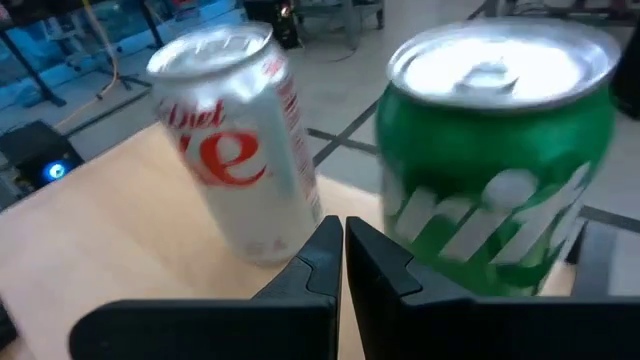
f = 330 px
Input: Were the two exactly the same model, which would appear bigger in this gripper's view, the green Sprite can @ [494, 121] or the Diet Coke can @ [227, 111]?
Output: the green Sprite can
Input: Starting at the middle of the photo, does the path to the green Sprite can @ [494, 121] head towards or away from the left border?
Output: away from
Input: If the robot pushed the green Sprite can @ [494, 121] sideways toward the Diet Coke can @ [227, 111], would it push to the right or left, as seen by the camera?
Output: left
